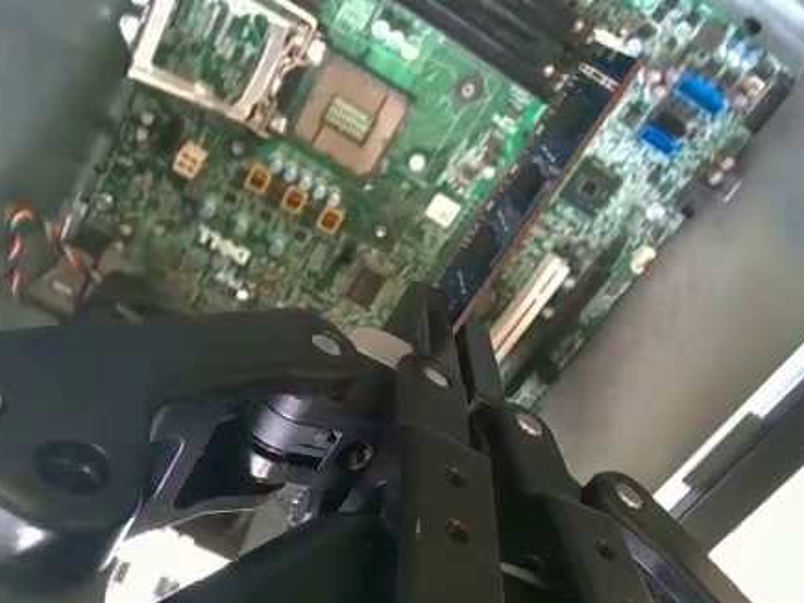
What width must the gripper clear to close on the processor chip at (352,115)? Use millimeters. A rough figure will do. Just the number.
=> 40
